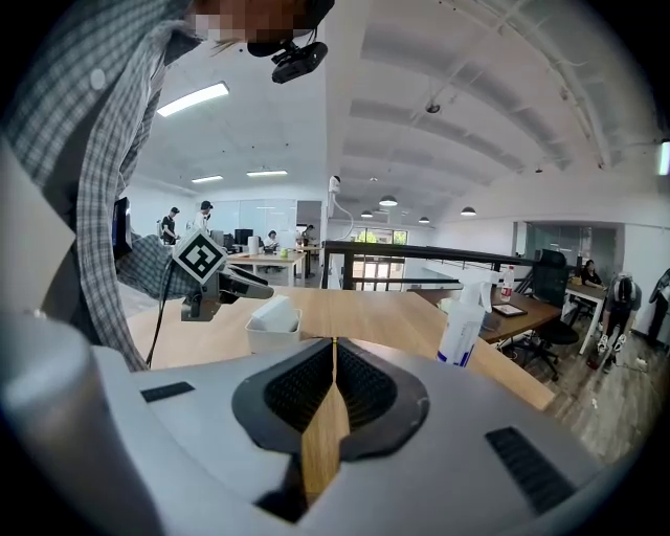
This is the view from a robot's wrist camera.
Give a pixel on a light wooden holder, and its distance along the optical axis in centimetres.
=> I can't find the light wooden holder in this picture.
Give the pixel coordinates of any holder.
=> (271,336)
